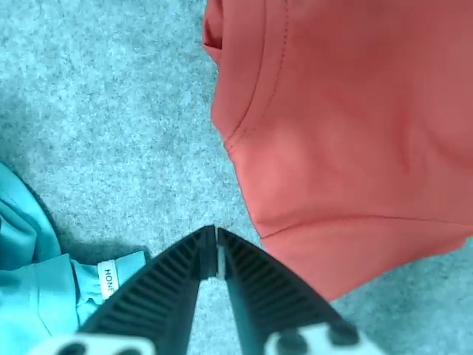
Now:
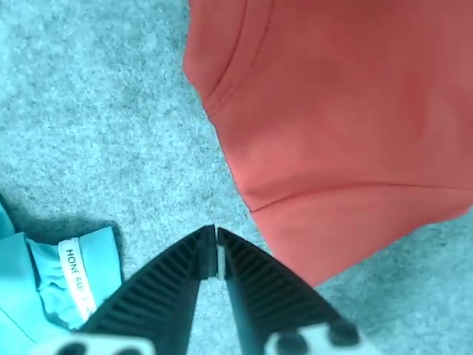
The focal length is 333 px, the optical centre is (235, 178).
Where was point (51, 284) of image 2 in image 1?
[89, 300]
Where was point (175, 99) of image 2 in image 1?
[204, 142]
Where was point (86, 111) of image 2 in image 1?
[131, 151]
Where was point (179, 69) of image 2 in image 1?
[208, 118]
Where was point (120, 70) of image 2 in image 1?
[161, 119]
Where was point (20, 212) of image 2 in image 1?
[66, 236]
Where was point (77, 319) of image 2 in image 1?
hidden
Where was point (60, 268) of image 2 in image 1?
[98, 285]
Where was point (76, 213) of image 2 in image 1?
[114, 238]
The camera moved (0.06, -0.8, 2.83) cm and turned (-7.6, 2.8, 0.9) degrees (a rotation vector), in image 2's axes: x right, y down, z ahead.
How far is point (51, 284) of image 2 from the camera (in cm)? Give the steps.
Match in image 1: (89, 300)
Lens distortion: small
Corrected for the turn = (89, 300) rotated by (7.6, -2.8, -0.9) degrees = (77, 256)
Shift in y = 256 - 284 = -28 px
Pixels from centre = 256 - 178 = 78 px
Depth = (focal length * move down - pixels from centre * move ahead) / shift = (333 * (-0.8) - 78 * 2.83) / (-28) = (-266.4 - 220.74) / (-28) = -487.14 / (-28) = 17.4 cm
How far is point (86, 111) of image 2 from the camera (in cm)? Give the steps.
Match in image 1: (131, 151)
Lens distortion: small
Corrected for the turn = (131, 151) rotated by (7.6, -2.8, -0.9) degrees = (110, 107)
Shift in x = 110 - 86 = 24 px
Pixels from centre = 110 - 235 = -125 px
Depth = (focal length * move right - pixels from centre * move ahead) / shift = (333 * 0.06 - (-125) * 2.83) / 24 = (19.98 - (-353.75)) / 24 = 373.73 / 24 = 15.6 cm
